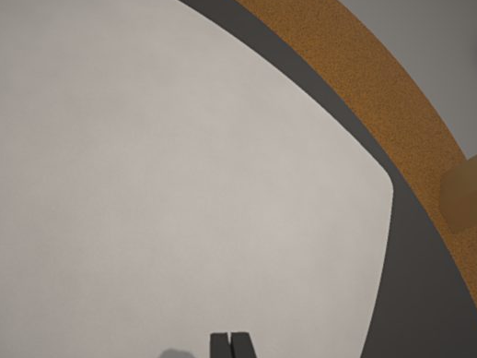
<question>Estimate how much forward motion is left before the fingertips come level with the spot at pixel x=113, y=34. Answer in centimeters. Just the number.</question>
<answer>7.9</answer>
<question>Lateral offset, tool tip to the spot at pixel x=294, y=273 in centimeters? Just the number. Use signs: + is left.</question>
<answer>-3.1</answer>
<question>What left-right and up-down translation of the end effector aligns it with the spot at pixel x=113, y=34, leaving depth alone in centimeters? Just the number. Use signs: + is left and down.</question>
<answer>[4.8, -10.2]</answer>
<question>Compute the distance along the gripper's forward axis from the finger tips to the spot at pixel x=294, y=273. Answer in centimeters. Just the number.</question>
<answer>3.7</answer>
